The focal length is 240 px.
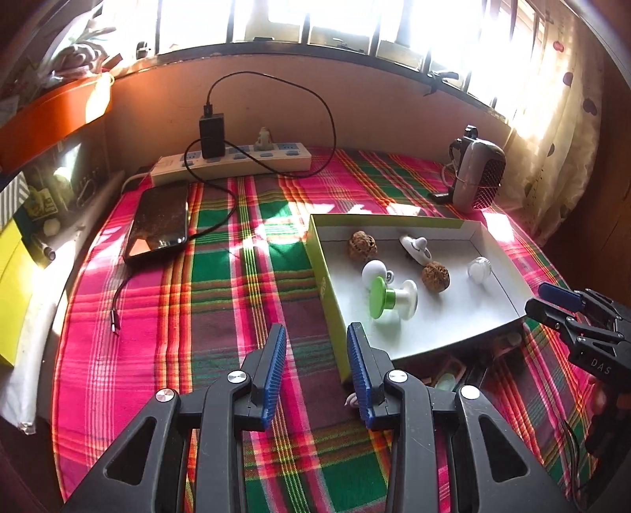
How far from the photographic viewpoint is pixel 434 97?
0.409m

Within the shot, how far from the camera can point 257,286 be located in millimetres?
203

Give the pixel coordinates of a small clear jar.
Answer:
(479, 270)

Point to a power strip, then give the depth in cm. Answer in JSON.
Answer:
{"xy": [233, 162], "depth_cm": 32.0}

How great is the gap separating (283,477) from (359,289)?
0.534 ft

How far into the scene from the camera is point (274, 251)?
0.235 meters

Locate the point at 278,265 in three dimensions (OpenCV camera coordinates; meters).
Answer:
(-0.034, -0.002, 0.222)

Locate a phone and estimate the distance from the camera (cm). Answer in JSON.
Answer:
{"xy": [162, 221], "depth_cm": 23.0}

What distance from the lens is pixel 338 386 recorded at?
0.155 meters

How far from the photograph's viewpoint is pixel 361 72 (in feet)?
1.171

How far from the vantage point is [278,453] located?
0.118m

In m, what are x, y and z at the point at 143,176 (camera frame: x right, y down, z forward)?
(-0.283, -0.151, 0.307)

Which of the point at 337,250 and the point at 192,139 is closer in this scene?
the point at 337,250

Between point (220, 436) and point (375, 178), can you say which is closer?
point (220, 436)

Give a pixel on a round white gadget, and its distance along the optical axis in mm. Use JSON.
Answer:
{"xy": [415, 248], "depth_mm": 230}

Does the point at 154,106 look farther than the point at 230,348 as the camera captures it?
Yes

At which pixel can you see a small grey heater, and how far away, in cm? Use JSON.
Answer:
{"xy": [476, 175], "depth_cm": 29.8}

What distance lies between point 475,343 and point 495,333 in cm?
2.6

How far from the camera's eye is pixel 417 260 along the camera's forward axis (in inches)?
9.00

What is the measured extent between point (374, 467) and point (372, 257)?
6.96 inches

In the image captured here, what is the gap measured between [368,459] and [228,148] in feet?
1.444

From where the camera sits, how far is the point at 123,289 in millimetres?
176
